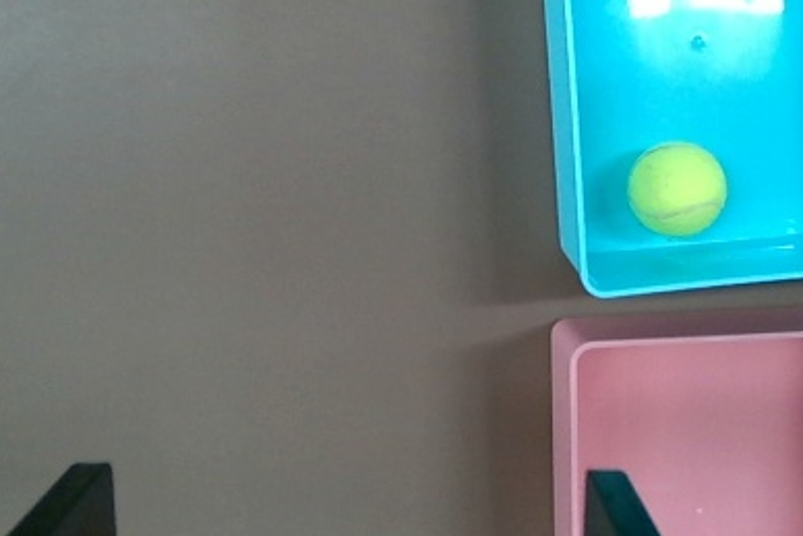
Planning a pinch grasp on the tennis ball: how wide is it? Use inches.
2.5 inches.
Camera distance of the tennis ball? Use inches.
21.2 inches.
